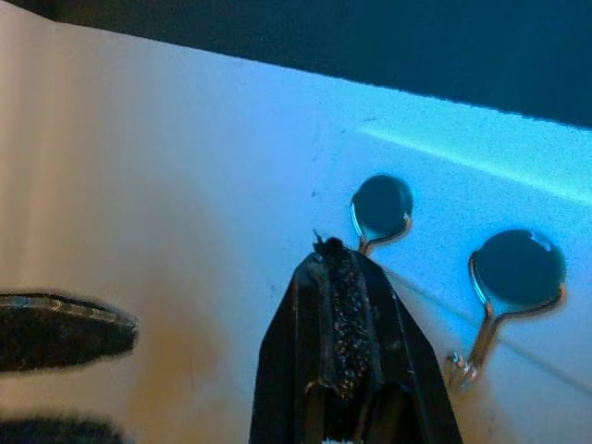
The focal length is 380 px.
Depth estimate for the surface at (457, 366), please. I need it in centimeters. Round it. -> 10 cm
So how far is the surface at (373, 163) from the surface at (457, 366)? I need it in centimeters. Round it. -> 6 cm
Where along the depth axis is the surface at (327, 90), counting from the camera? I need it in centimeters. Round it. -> 13 cm
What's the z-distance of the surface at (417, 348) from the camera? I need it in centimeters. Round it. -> 8 cm
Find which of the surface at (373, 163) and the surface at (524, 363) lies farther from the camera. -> the surface at (373, 163)
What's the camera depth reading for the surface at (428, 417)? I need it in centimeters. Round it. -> 6 cm
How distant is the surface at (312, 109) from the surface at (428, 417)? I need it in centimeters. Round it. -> 10 cm
